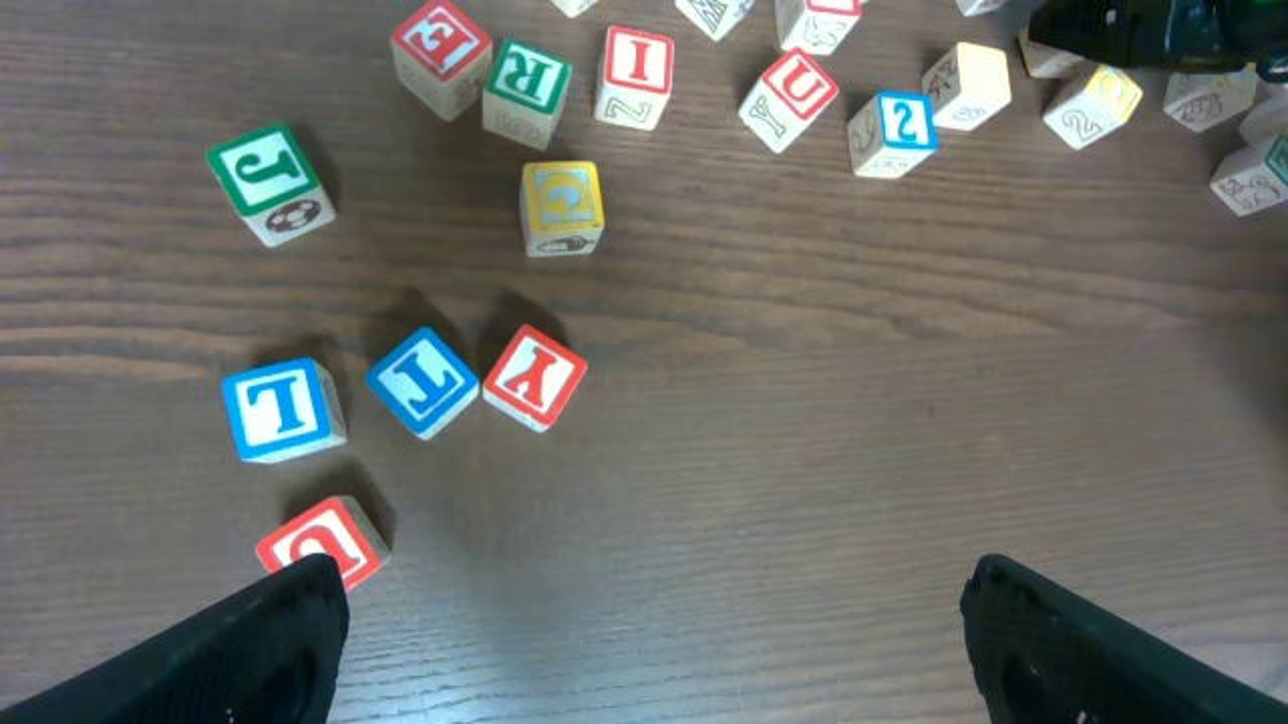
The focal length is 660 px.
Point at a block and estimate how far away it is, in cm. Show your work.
Location: (262, 167)
Endpoints: (233, 207), (308, 164)
Apparent span = sqrt((308 - 233)^2 + (207 - 164)^2) = 86 px
Real span ≈ 3.0 cm
Distance = focal length * real span / apparent span = 660 * 3.0 / 86 = 23.0 cm
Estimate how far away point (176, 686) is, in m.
0.066
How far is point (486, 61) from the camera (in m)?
0.278
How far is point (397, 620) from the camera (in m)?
0.250
